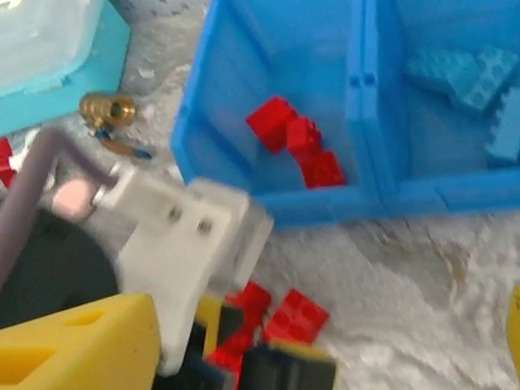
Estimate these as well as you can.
sideways offset the red lego at pixel (320, 169) vs gripper
Left: 0.5 cm
For the small red plastic brick at pixel (272, 116), what's the left/right correction for the gripper?
[a] left: 5.0 cm
[b] right: 5.0 cm
a
my fingertips and the blue lego at pixel (514, 132), less than 78 cm apart?
[a] No
[b] Yes
b
how far is the small red plastic brick at pixel (272, 116) in front of gripper along the direction its pointing
[a] 84.0 cm
[b] 129.5 cm
[c] 35.3 cm
[d] 54.4 cm
c
